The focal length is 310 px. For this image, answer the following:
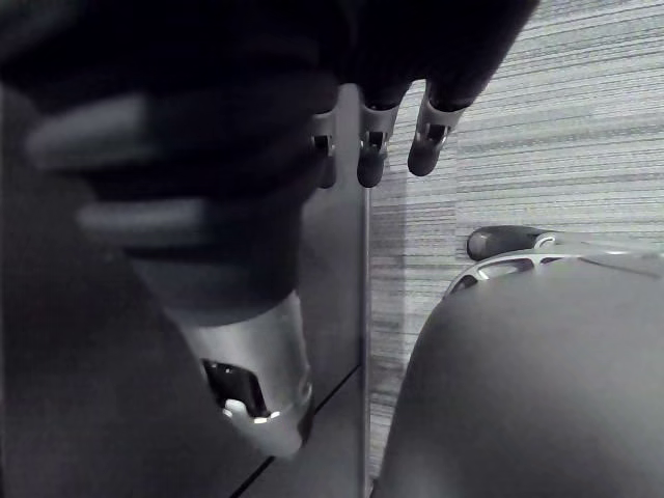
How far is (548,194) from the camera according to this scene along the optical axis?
20.07 inches

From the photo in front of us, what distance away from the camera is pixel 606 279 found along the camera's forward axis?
13.0cm

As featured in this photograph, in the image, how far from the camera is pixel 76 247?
103mm

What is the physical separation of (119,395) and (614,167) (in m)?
0.661

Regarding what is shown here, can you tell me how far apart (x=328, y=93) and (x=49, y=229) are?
0.307 ft

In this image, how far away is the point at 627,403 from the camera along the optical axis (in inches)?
3.22

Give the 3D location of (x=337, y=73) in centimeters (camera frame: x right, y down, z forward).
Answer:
(0.3, -3.6, 6.2)

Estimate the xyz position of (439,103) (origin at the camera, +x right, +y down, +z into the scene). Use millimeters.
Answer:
(42, -57, 114)

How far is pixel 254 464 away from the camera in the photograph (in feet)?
0.633

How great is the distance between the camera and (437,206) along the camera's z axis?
57.8 centimetres

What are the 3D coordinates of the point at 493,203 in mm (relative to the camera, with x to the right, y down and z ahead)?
(293, -95, 541)

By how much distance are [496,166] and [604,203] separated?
165 mm

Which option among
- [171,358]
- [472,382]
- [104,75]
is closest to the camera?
[104,75]

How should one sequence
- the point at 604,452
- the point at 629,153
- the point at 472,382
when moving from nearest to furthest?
1. the point at 604,452
2. the point at 472,382
3. the point at 629,153

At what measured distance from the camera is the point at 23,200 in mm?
88

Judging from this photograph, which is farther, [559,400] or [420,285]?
[420,285]

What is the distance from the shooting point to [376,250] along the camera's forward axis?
62.5cm

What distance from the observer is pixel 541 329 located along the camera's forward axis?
111mm

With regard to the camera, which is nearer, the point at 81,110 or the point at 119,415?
the point at 81,110

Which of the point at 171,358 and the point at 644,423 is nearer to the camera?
the point at 644,423

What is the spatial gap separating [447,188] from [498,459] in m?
0.556

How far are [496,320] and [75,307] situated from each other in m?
0.148
